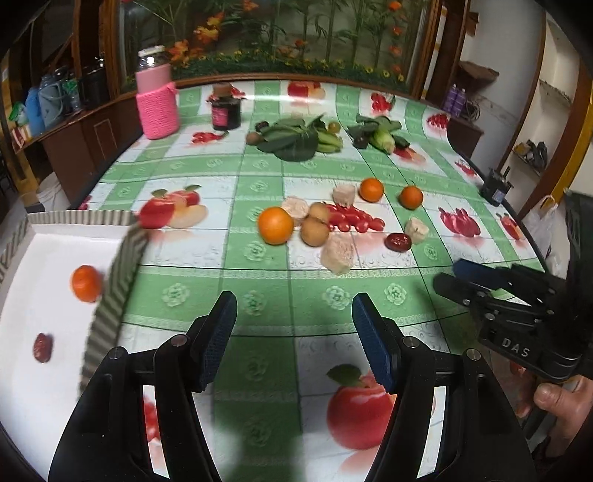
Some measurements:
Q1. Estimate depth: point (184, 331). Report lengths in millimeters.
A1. Maybe 150 millimeters.

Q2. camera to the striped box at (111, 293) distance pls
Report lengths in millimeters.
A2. The striped box at (111, 293) sits about 129 millimeters away.

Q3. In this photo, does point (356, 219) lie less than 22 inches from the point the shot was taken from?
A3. yes

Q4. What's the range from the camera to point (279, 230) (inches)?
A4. Point (279, 230) sits about 7.8 inches away.

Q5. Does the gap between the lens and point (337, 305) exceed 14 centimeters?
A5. yes

